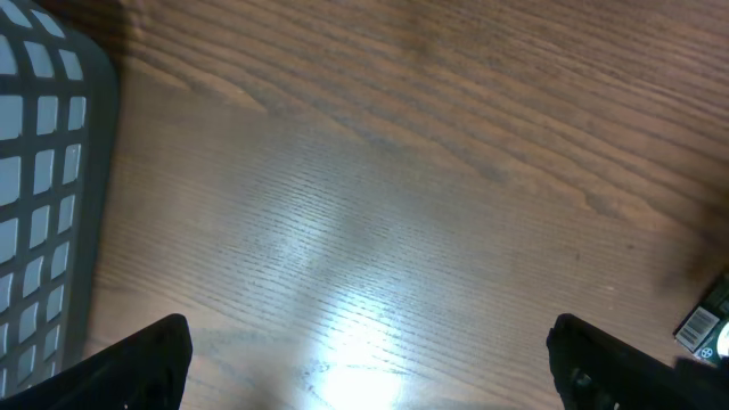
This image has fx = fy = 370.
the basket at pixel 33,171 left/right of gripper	left
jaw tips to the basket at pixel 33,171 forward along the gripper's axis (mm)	123
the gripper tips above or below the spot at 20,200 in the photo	below
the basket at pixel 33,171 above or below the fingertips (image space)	above
